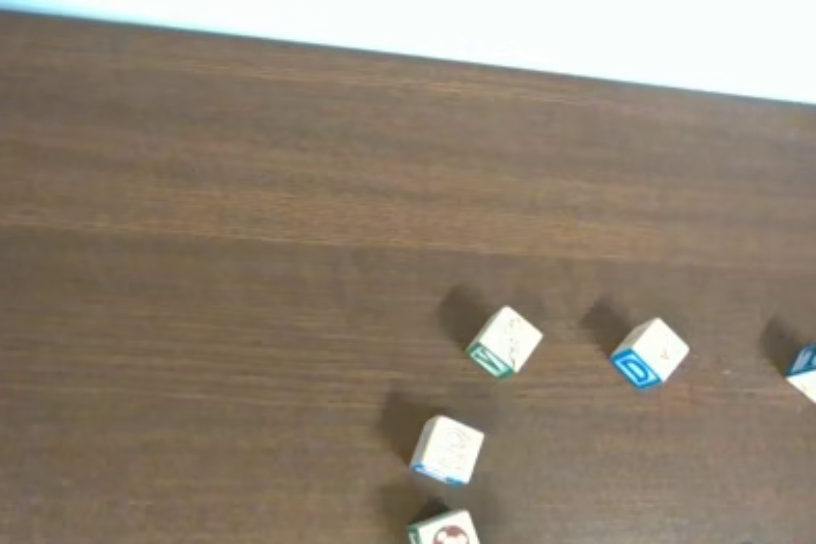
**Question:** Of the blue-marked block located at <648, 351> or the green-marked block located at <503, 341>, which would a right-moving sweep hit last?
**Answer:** the blue-marked block

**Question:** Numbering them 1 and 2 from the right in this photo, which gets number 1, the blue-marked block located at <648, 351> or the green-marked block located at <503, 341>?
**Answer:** the blue-marked block

